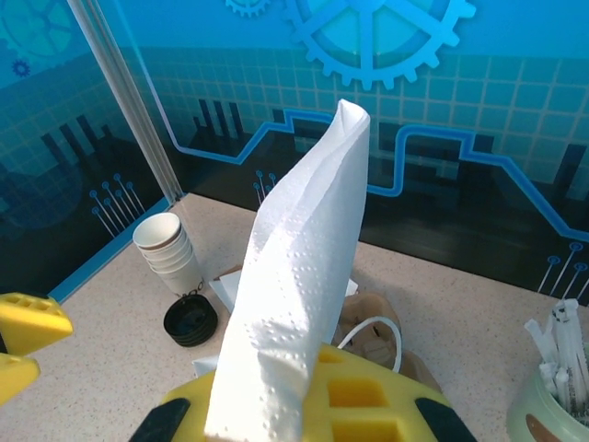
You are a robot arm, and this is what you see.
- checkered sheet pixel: not in view
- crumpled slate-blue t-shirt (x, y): not in frame
